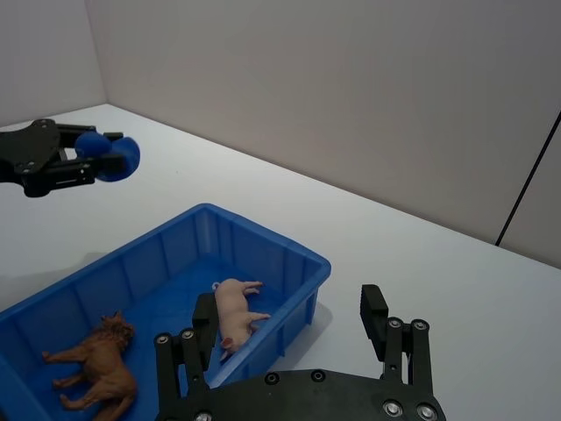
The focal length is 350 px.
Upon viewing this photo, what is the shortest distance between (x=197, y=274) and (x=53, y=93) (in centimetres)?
71.3

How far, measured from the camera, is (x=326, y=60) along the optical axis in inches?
20.35

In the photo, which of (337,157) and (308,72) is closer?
(308,72)

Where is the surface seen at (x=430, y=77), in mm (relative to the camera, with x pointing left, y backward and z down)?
(-196, -440, -171)

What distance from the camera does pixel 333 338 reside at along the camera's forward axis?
33.7cm

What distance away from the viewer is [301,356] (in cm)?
32.0

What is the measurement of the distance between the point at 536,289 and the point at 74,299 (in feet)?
1.634

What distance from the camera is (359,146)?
0.546 metres

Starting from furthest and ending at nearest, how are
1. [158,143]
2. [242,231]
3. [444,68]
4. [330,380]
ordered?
[158,143] → [444,68] → [242,231] → [330,380]

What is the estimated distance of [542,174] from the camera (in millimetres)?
410

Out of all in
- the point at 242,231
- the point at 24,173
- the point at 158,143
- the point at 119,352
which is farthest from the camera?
the point at 158,143

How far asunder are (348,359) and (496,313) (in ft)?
0.602

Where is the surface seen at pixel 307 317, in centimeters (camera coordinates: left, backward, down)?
(-2.8, -34.3, 10.6)

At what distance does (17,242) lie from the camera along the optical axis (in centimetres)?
44.6

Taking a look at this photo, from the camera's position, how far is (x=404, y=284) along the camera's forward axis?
405 millimetres

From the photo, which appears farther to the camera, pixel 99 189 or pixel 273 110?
pixel 273 110

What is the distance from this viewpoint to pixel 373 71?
0.481m

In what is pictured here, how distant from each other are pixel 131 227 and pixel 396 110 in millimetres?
408

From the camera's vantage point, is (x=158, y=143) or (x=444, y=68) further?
(x=158, y=143)

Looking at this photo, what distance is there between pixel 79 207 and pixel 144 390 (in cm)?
33.6

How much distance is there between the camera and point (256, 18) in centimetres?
55.8

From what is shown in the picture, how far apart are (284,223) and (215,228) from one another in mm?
124

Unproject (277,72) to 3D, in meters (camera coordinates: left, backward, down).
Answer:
(0.002, -0.579, -0.233)
